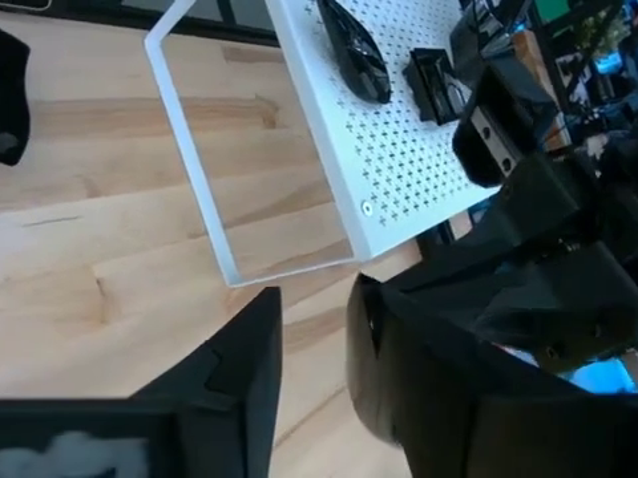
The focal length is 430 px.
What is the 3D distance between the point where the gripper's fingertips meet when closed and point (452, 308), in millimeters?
55

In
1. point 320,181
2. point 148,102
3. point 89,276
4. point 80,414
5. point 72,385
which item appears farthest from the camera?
point 320,181

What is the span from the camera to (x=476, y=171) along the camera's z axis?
23.1cm

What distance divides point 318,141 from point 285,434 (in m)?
0.254

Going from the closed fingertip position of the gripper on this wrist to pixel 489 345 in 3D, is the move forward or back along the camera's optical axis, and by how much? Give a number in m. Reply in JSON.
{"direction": "back", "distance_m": 0.034}

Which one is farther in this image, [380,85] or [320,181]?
[320,181]

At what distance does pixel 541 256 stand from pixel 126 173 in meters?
0.284

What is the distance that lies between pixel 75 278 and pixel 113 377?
0.072 m

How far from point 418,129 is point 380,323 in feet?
0.910

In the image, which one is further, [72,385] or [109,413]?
[72,385]

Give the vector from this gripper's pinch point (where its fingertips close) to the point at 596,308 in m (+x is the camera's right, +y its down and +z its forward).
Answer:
(0.081, 0.004, 0.028)

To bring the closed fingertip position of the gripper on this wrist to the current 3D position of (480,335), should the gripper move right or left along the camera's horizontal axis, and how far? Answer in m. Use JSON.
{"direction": "right", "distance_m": 0.054}

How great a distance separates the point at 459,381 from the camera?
0.213ft

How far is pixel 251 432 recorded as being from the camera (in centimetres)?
6.6

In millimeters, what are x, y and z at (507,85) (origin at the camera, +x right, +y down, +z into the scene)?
(79, -65, 186)

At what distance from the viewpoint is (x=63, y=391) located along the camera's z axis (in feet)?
0.852

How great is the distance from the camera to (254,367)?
66mm

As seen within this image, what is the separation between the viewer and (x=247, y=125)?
1.395 ft

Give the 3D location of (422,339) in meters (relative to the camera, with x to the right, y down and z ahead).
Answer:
(0.018, 0.018, 0.078)

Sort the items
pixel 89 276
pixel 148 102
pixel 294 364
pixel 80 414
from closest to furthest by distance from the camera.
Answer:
pixel 80 414 < pixel 89 276 < pixel 148 102 < pixel 294 364

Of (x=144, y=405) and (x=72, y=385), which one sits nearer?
(x=144, y=405)

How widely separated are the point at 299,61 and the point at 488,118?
117 millimetres

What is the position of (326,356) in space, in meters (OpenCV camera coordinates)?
(0.007, 0.116, 0.431)

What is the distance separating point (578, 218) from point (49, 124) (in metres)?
0.318

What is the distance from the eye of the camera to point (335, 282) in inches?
18.37

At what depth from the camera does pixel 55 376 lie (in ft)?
0.848

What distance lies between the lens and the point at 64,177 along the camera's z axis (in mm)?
289
